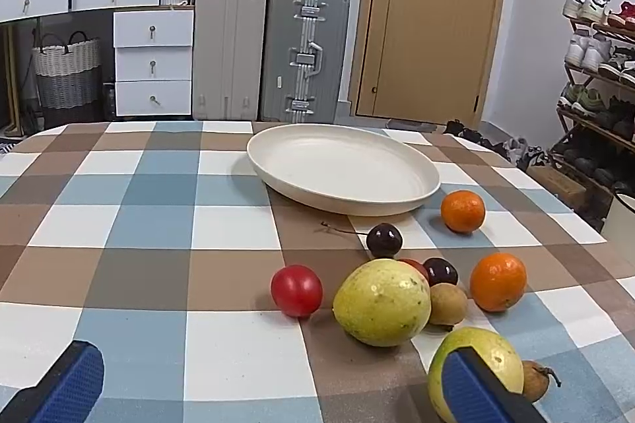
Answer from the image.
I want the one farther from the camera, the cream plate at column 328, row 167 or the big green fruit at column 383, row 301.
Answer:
the cream plate
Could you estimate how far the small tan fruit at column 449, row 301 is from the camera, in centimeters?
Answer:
approximately 25.4 centimetres
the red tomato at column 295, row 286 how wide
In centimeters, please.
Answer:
approximately 3.3 centimetres
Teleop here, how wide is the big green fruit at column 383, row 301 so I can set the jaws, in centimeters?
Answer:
approximately 5.5 centimetres
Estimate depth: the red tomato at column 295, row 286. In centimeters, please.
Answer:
approximately 25.8 centimetres
